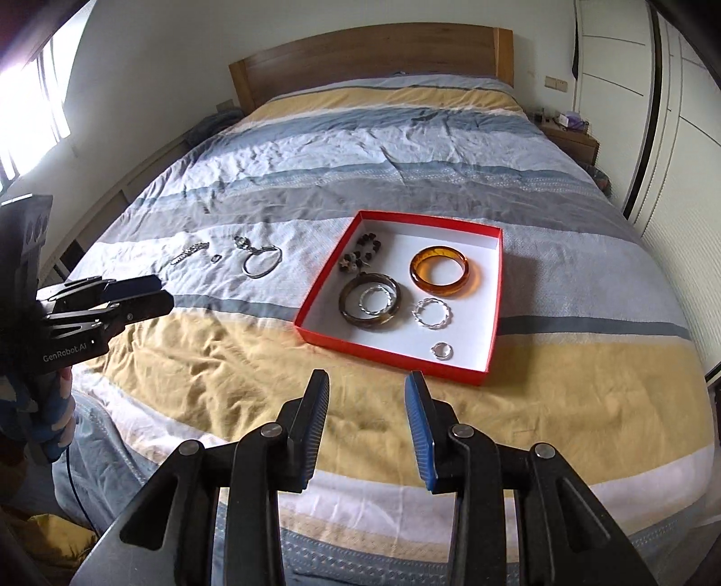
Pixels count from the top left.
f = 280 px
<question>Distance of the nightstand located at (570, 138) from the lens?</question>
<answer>Its depth is about 40.6 in.</answer>
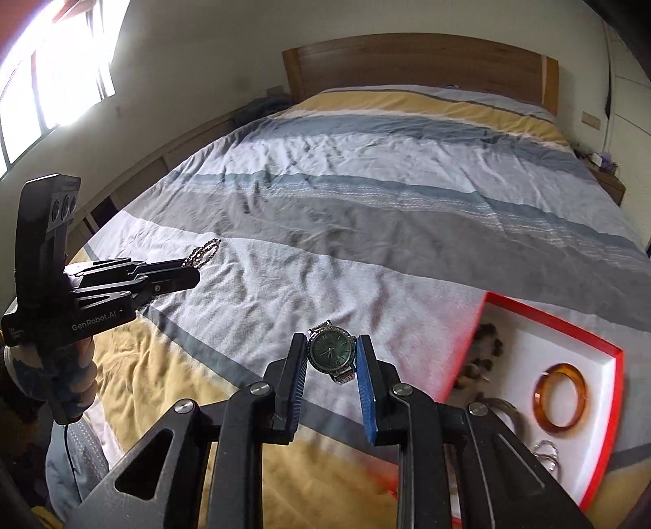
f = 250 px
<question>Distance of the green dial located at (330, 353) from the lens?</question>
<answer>Its depth is about 4.4 in.</answer>
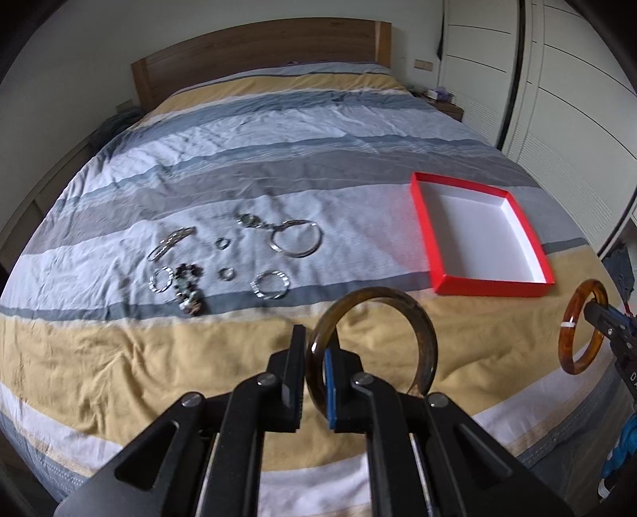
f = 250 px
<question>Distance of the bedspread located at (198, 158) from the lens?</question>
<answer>Its depth is about 20.5 in.</answer>
